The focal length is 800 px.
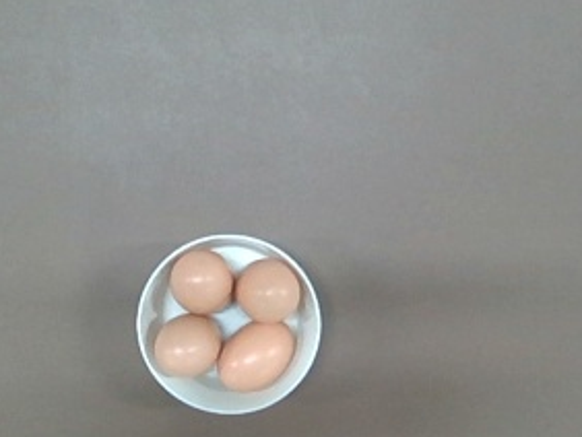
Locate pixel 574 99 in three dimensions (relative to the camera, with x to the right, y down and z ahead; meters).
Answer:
(0.194, -0.081, 0.558)

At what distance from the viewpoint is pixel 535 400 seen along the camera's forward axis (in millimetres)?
574

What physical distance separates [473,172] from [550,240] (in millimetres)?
73

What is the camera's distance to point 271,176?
55.3cm

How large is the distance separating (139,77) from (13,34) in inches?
3.51

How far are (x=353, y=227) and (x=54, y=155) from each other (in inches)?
8.34

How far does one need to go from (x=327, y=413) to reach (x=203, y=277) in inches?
5.72

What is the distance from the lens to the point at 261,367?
513 millimetres

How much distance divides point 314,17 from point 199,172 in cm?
13.0

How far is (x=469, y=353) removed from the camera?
1.866ft

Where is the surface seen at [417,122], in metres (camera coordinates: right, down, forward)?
(0.086, -0.065, 0.554)

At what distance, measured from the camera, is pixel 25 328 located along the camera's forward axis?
0.554 metres

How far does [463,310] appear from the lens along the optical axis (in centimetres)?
56.6

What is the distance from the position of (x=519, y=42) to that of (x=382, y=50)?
0.304 feet

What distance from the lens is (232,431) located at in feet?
1.857

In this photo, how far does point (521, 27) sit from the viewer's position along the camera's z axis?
0.552 metres

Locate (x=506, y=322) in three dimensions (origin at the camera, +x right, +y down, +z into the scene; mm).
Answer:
(152, 74, 568)

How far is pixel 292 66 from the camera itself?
0.547 m
